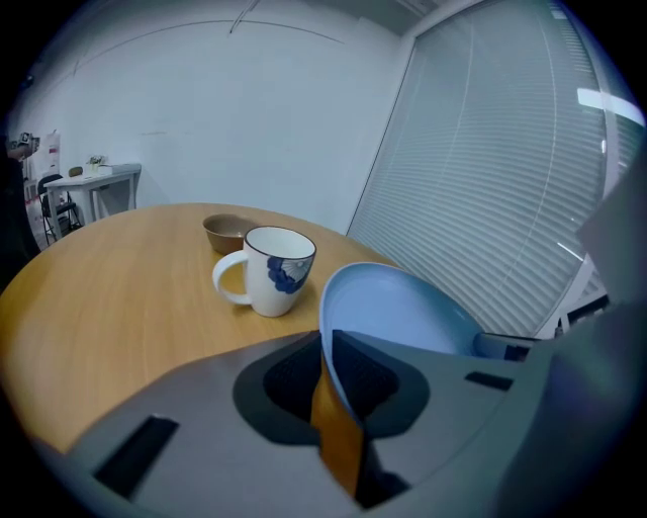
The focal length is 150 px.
- lens-to-point at x=330, y=235 distance: 21 inches
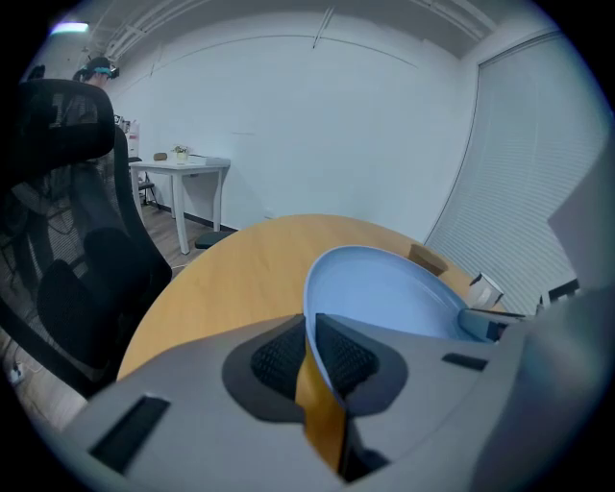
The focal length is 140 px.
- lens-to-point at x=175, y=236 distance: 46 inches
